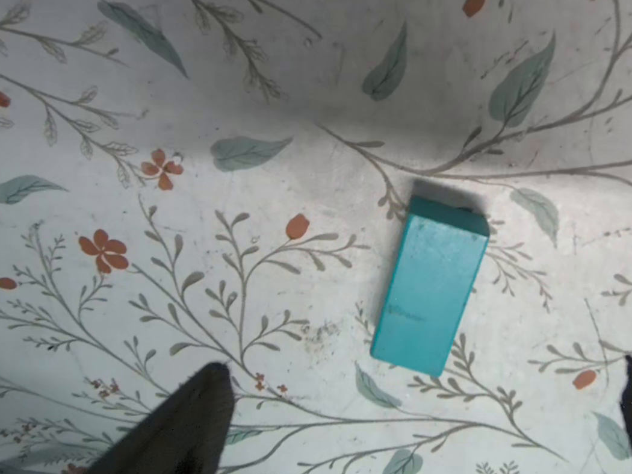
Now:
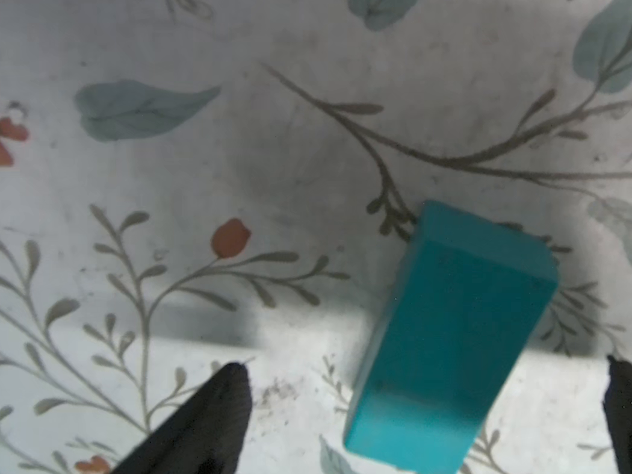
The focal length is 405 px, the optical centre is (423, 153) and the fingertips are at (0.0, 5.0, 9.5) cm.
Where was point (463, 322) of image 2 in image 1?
[436, 266]
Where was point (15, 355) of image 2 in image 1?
[161, 312]
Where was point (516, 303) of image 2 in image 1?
[469, 254]
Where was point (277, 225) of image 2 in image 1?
[325, 216]
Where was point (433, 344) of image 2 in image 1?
[420, 281]
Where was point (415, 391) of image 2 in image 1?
[411, 312]
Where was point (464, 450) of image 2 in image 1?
[446, 352]
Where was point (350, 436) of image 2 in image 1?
[374, 346]
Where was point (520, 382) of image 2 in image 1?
[483, 315]
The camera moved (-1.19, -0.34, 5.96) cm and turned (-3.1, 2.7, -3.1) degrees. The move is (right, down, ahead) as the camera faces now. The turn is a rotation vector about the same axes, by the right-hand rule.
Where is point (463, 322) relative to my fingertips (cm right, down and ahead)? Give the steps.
Match in image 1: (436, 266)
Lens distortion: small
Corrected for the turn = (436, 266) rotated by (3.1, -2.7, 3.1) degrees = (411, 243)
Shift in y = 243 - 322 = -79 px
Pixels from centre = 243 - 153 = 90 px
Depth = (focal length × move down - pixels from centre × move ahead) / shift = (405 × (-0.34) - 90 × 5.96) / (-79) = (-137.7 - 536.4) / (-79) = -674.1 / (-79) = 8.5 cm
Right of the camera ≈ 0.8 cm
Down from the camera ≈ 3.3 cm
Offset = (right, down, depth) - fingertips = (0.8, 3.3, 8.5) - (0.0, 5.0, 9.5) = (0.8, -1.7, -1.0) cm
Between the fingers? no
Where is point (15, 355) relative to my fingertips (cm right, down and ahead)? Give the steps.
Match in image 1: (161, 312)
Lens distortion: small
Corrected for the turn = (161, 312) rotated by (3.1, -2.7, 3.1) degrees = (131, 277)
Shift in x = 131 - 15 = 116 px
Pixels from centre = 131 - 423 = -292 px
Depth = (focal length × move right - pixels from centre × move ahead) / shift = (405 × (-1.19) - (-292) × 5.96) / 116 = (-481.95 - (-1740.32)) / 116 = 1258.37 / 116 = 10.8 cm
Right of the camera ≈ -11.0 cm
Down from the camera ≈ 5.1 cm
Offset = (right, down, depth) - fingertips = (-11.0, 5.1, 10.8) - (0.0, 5.0, 9.5) = (-11.0, 0.1, 1.3) cm
Between the fingers? no
